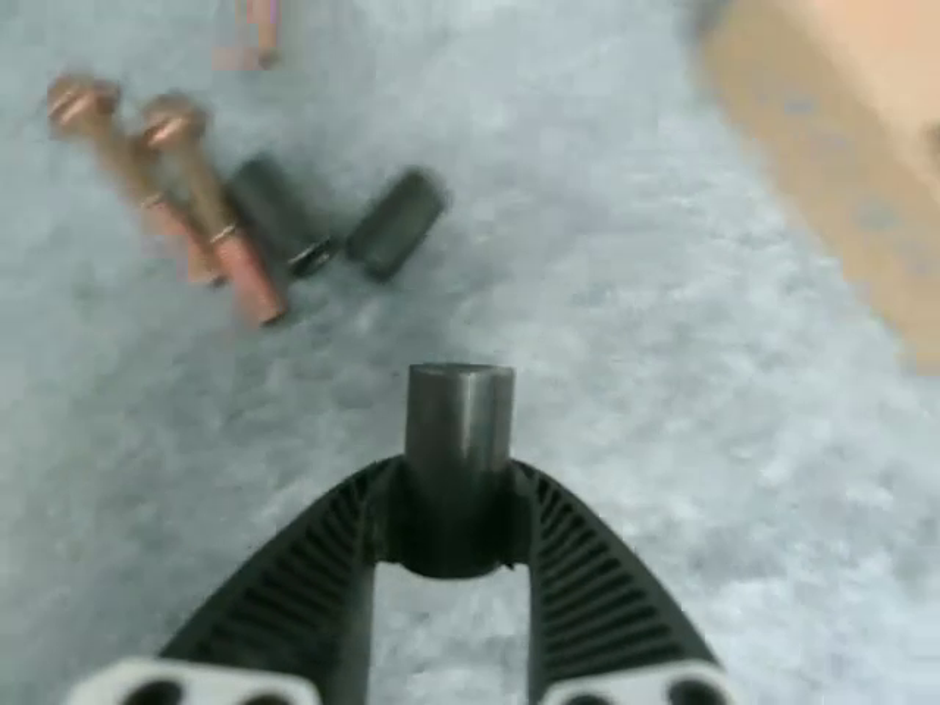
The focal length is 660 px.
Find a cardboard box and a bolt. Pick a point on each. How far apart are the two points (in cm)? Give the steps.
Cardboard box: at (827, 80), depth ≈ 20.9 cm
Bolt: at (174, 124), depth ≈ 20.0 cm
Offset in the image plane ≈ 20.2 cm
Depth offset = 20.9 - 20.0 = 0.9 cm
Total distance = sqrt(offset in the image plane^2 + depth offset^2) = sqrt(20.2^2 + 0.9^2) = 20.2 cm
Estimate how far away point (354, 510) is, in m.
0.107
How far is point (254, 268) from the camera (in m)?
0.197
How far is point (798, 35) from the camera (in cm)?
21.0
